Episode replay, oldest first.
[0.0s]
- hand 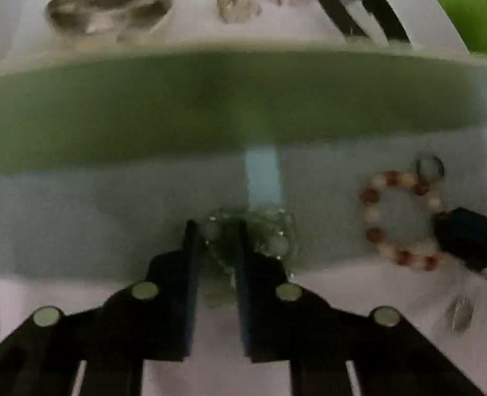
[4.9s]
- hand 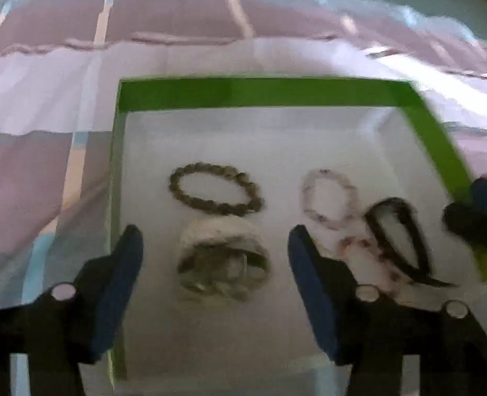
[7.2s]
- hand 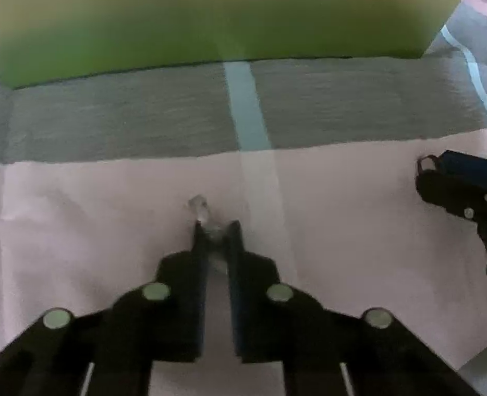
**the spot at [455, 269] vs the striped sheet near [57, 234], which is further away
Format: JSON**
{"estimate": "spot at [455, 269]"}

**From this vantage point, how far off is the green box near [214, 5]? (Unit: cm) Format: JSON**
{"estimate_cm": 12.3}

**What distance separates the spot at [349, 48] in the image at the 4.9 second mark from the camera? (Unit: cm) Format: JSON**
{"estimate_cm": 39.2}

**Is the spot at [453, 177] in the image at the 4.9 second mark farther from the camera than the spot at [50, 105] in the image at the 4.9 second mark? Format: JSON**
{"estimate": false}

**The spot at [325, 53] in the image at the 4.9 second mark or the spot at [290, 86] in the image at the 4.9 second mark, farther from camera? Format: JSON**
{"estimate": "spot at [325, 53] in the image at the 4.9 second mark"}

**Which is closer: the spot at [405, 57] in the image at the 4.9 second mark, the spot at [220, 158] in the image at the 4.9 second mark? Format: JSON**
{"estimate": "spot at [220, 158] in the image at the 4.9 second mark"}

